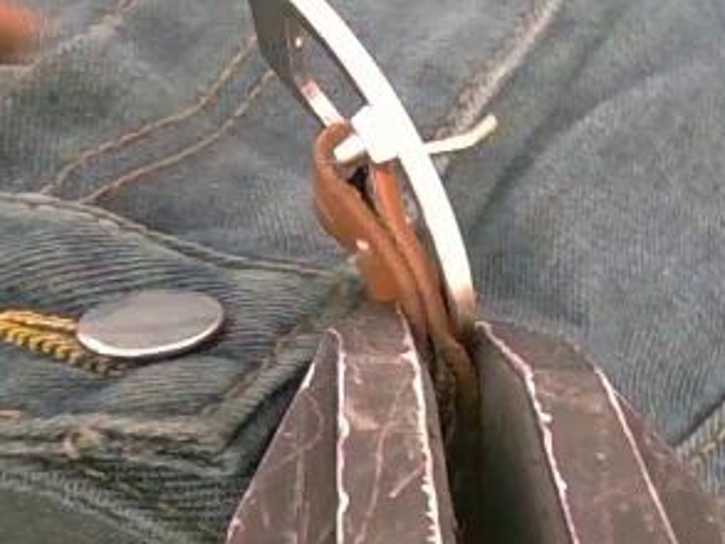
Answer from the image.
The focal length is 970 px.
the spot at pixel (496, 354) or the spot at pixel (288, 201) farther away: The spot at pixel (288, 201).
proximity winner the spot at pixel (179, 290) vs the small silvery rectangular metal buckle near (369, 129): The small silvery rectangular metal buckle near (369, 129).
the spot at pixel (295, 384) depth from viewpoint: 10.6 cm.
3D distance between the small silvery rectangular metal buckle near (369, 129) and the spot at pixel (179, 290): 3.6 cm.
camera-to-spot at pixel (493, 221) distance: 15.5 cm.
